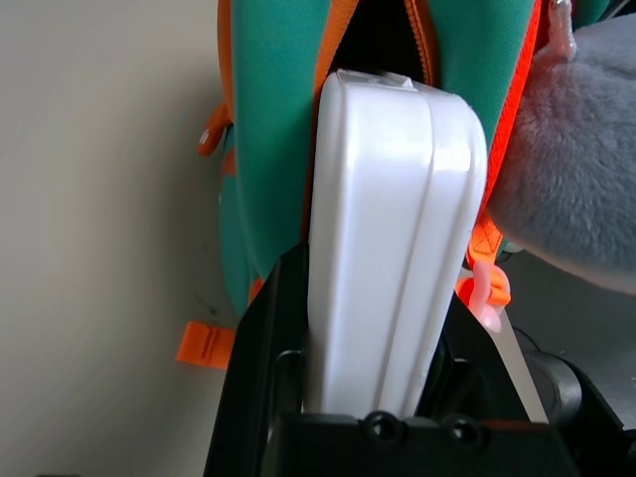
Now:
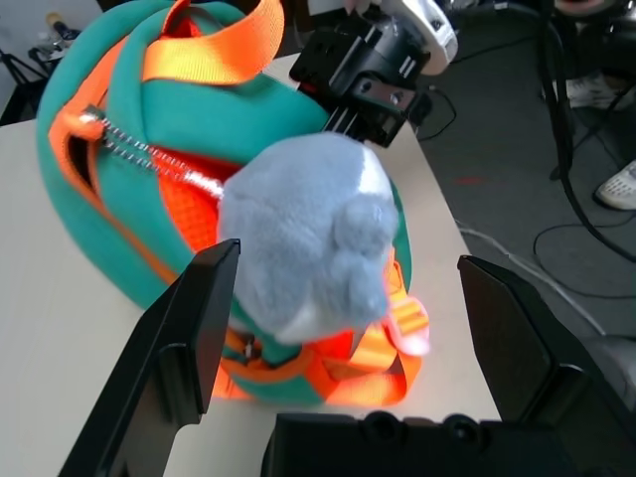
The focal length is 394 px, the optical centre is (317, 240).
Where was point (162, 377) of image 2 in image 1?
on the gripper
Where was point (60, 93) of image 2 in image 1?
out of view
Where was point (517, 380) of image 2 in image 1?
on the gripper
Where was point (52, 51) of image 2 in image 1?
out of view
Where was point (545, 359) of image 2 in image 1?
on the gripper
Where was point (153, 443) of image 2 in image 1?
on the gripper
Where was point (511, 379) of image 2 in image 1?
on the gripper
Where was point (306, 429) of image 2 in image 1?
on the gripper
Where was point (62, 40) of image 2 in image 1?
out of view
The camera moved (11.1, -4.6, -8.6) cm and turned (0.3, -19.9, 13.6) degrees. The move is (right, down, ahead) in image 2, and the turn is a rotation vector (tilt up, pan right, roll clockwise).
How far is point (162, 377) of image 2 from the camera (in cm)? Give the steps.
Match in image 1: it moves with the camera, so can't triangulate
Estimated depth ≈ 7.7 cm
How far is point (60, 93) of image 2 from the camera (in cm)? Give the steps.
Match in image 1: out of view, so can't triangulate
Estimated depth ≈ 16.2 cm
